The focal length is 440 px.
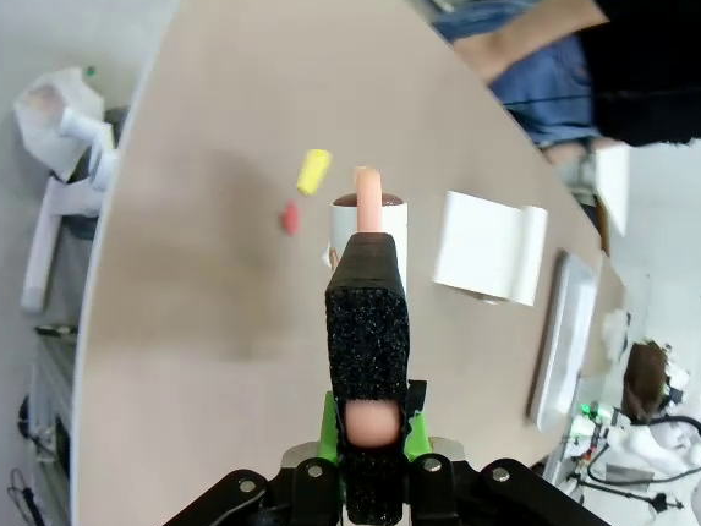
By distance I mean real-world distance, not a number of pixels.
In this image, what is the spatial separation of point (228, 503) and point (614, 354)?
297.6 cm

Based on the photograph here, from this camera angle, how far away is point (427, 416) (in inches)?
19.57

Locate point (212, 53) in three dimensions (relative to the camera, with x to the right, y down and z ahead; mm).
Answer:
(-89, -138, 259)

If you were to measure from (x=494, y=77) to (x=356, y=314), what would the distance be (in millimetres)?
734

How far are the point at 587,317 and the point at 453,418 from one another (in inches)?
25.19

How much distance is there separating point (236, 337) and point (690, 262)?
4.032 m

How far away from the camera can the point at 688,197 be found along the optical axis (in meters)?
3.009

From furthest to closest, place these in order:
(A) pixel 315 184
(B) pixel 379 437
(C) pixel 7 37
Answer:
(C) pixel 7 37
(A) pixel 315 184
(B) pixel 379 437

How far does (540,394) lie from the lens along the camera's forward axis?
2.495 ft

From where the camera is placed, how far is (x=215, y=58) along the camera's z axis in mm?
261

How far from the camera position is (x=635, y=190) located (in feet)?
11.172

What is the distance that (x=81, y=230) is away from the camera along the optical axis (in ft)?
3.057

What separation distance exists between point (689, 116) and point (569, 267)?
41.3cm

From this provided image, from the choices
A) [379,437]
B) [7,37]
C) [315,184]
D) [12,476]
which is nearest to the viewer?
[379,437]

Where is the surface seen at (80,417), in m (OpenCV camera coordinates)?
(-0.159, 0.091, 0.217)

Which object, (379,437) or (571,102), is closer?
(379,437)

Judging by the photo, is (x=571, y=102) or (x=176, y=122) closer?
(x=176, y=122)

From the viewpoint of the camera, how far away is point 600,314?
2.071 metres

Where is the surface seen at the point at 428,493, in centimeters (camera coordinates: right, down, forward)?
(1.7, 5.0, 8.7)

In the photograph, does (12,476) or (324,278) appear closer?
(324,278)

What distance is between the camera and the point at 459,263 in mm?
470

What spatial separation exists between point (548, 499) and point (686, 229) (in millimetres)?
4150

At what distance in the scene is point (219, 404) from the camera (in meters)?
0.290
